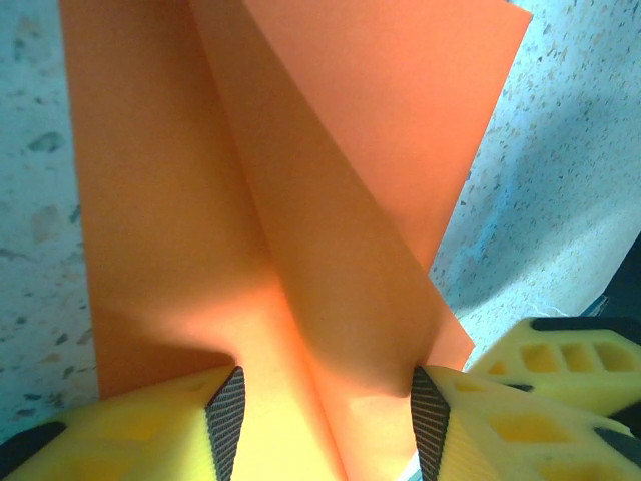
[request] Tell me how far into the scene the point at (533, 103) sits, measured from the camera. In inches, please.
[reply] 5.0 inches.
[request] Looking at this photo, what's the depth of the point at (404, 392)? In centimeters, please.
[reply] 10.1 centimeters.
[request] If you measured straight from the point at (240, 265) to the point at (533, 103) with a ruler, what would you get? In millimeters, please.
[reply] 112 millimeters.
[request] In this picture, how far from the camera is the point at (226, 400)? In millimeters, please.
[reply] 80 millimeters.
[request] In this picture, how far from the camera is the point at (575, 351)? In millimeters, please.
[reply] 128 millimeters.
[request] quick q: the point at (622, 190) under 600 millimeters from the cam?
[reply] Yes.
